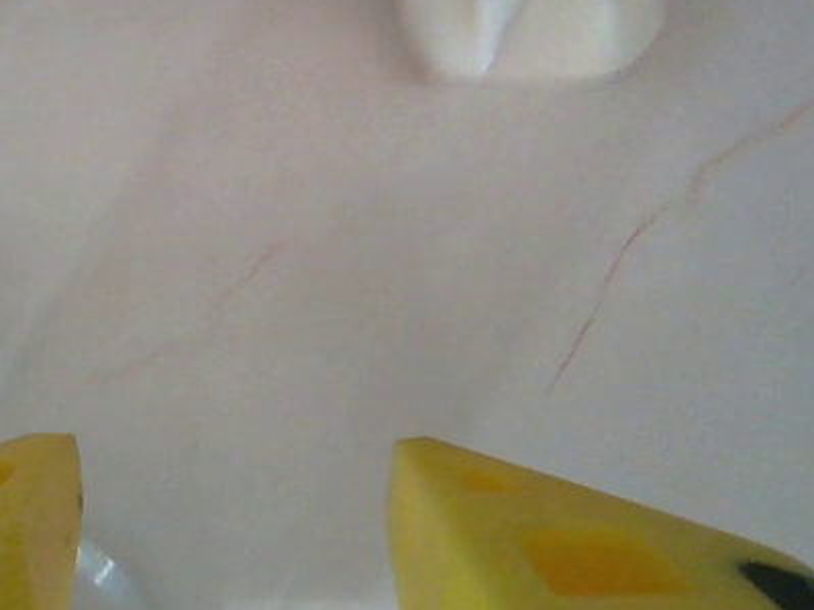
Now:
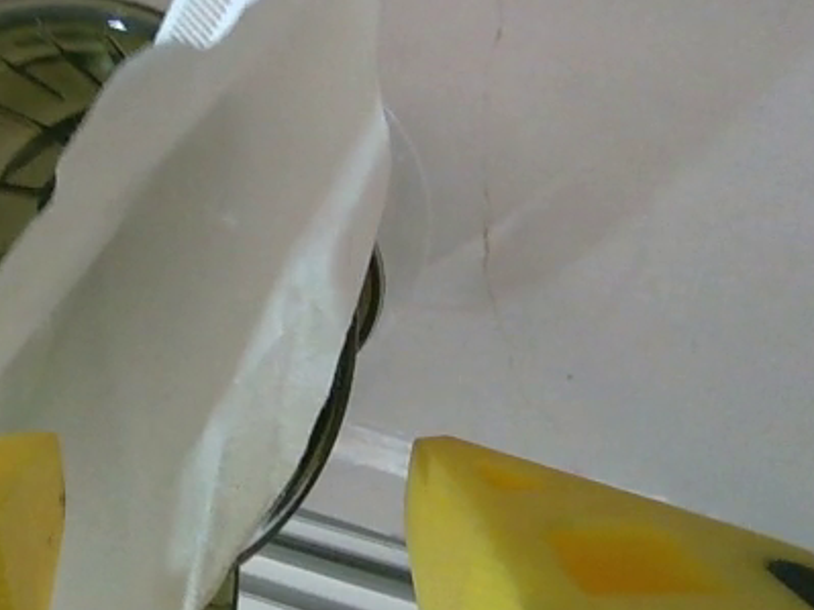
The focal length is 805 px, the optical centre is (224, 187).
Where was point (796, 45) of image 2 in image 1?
[463, 423]
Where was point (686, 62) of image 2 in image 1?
[371, 452]
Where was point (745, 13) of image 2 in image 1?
[411, 398]
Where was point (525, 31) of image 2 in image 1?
[217, 441]
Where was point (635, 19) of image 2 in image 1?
[315, 416]
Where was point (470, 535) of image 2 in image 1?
on the gripper
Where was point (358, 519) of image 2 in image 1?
out of view
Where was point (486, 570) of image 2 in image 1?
on the gripper
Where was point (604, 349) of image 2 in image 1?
out of view
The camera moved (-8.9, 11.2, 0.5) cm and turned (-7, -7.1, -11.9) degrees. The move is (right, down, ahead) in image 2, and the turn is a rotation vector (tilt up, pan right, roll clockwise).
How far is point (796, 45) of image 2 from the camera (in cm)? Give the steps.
In image 1: (463, 423)
Lens distortion: small
With the camera's turn undone = (463, 423) rotated by (7, 7.1, 11.9) degrees = (521, 382)
Parallax in y = 382 - 45 = 337 px
Pixels from centre = 382 - 187 = 195 px
Depth = (focal length * move down - pixels from centre * move ahead) / parallax = (805 * 11.2 - 195 * 0.5) / 337 = (9016 - 97.5) / 337 = 8918.5 / 337 = 26.5 cm
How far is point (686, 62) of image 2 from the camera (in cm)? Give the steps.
In image 1: (371, 452)
Lens distortion: small
With the camera's turn undone = (371, 452) rotated by (7, 7.1, 11.9) degrees = (421, 387)
Parallax in y = 387 - 62 = 325 px
Pixels from centre = 387 - 187 = 200 px
Depth = (focal length * move down - pixels from centre * move ahead) / parallax = (805 * 11.2 - 200 * 0.5) / 325 = (9016 - 100) / 325 = 8916 / 325 = 27.4 cm
